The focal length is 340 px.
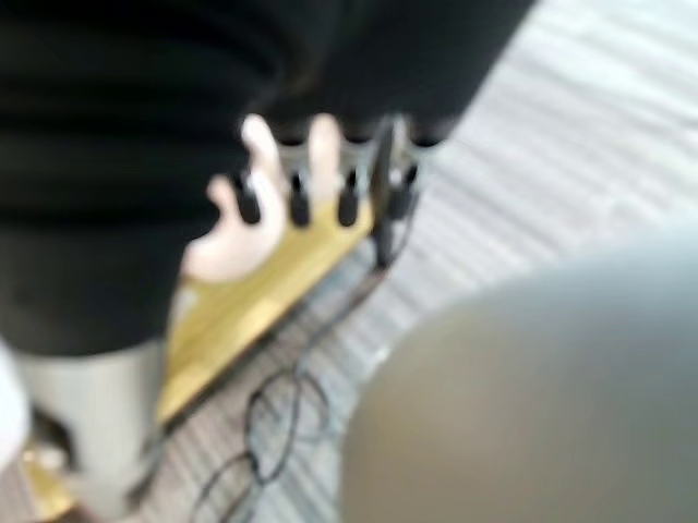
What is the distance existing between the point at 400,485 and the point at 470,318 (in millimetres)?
47

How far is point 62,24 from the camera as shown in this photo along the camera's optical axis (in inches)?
1.71

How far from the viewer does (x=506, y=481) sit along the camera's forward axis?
0.077 metres

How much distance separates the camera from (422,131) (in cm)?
10.2

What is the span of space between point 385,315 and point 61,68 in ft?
1.755

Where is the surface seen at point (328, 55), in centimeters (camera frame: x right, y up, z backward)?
(-0.1, 4.4, -6.8)

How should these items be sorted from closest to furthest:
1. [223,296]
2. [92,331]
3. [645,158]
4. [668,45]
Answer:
[92,331] → [223,296] → [645,158] → [668,45]

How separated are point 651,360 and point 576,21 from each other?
99.1 cm

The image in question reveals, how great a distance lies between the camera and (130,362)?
0.083m

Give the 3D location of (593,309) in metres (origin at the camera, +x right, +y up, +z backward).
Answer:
(0.065, -0.008, -0.086)

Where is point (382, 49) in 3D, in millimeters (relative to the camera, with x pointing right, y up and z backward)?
(10, 47, -71)

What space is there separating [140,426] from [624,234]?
692 mm

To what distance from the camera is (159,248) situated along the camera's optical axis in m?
0.066

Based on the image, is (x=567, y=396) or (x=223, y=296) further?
(x=223, y=296)

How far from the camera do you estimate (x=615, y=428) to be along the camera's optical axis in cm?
7.5

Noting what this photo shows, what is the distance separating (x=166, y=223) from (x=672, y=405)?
11.0 centimetres

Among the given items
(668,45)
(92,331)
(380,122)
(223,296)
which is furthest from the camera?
(668,45)

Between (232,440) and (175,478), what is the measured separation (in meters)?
0.096

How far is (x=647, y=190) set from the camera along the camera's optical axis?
568 millimetres

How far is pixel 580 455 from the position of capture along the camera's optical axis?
0.074 meters

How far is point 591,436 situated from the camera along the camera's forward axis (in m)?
0.075

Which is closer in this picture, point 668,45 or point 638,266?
point 638,266

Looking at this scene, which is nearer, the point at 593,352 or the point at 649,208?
the point at 593,352
